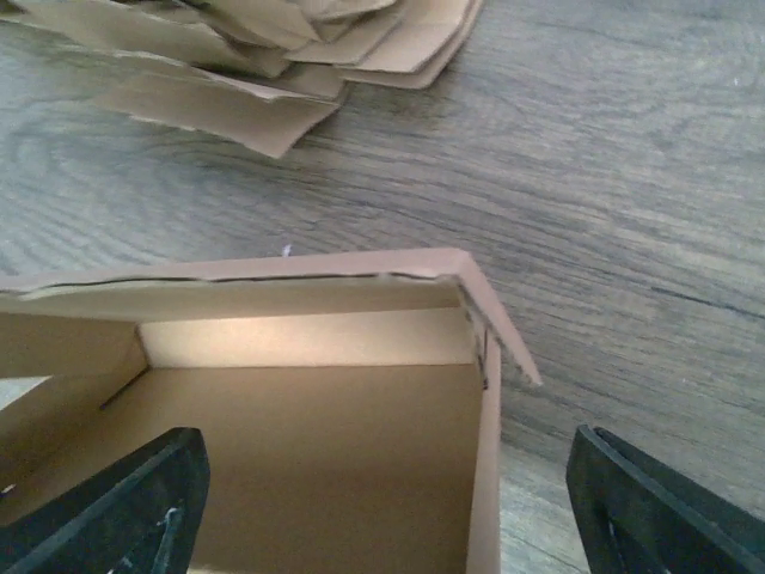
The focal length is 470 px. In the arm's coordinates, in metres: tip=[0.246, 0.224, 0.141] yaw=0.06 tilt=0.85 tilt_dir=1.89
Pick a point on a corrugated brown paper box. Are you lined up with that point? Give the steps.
Corrugated brown paper box: at (336, 377)
Going straight down, the gripper lands at: (450, 462)
Gap right in the image ≈ -0.059 m
Gap up in the image ≈ 0.040 m
Image right, in the arm's axes = (cos(yaw), sin(yaw)) = (cos(0.06), sin(0.06)) = (0.998, 0.060)
Image up, in the arm's axes = (-sin(yaw), cos(yaw)) = (-0.060, 0.998)
Move = gap right · image right + gap up · image up = -0.059 · (0.998, 0.060) + 0.040 · (-0.060, 0.998) = (-0.061, 0.036) m
Target = tip + move = (0.246, 0.224) + (-0.061, 0.036) = (0.185, 0.260) m
Distance to move = √((-0.061)² + 0.036²) = 0.071 m
Lined up (within 0.02 m)? 0.071 ≥ 0.02, so no
